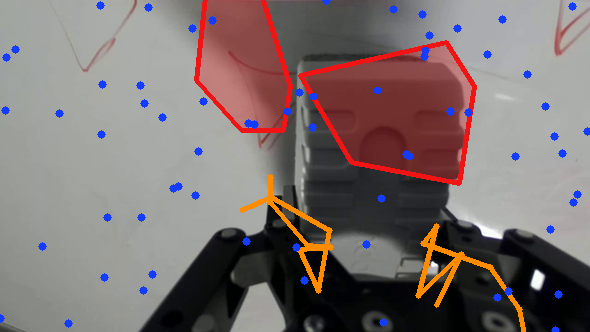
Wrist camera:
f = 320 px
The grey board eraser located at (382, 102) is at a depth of 0.111 meters.
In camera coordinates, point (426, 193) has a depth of 0.122 meters.
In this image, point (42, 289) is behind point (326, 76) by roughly 0.250 meters.
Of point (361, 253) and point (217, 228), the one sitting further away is point (217, 228).
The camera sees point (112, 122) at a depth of 0.255 meters.
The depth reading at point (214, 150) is 0.242 meters.
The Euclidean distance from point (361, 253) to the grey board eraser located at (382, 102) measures 0.063 meters.
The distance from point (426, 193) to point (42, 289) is 0.434 meters.
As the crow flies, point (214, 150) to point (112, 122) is 0.090 meters.
